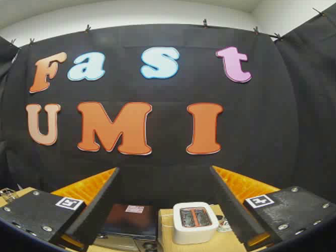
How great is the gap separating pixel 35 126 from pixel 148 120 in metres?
0.691

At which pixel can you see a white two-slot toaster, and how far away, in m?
(194,223), 0.427 m

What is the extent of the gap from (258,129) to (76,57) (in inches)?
43.73

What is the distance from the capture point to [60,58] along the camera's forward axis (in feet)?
2.530

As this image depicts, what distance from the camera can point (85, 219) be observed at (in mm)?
70

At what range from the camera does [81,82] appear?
76.5 centimetres

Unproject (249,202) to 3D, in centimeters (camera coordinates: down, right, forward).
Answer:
(5.4, 4.8, 8.1)

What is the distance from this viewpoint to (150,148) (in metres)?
0.750

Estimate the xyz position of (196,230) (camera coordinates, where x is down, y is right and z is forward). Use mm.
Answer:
(348, 83, 383)

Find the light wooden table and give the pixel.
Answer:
(191, 251)

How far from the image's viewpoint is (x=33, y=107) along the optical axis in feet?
2.460

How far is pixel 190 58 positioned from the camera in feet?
2.598

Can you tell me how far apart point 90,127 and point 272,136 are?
0.953 metres

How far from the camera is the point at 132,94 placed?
766mm

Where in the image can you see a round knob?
(153, 246)

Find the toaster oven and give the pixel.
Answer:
(133, 223)

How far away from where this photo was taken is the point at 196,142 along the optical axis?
2.505ft

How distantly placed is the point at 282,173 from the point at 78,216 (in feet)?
3.457
